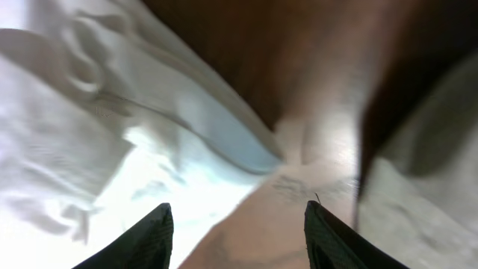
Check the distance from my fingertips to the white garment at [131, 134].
Around 6 cm to the white garment at [131, 134].
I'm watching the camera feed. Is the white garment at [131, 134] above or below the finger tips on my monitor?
The white garment at [131, 134] appears above the finger tips in the shot.
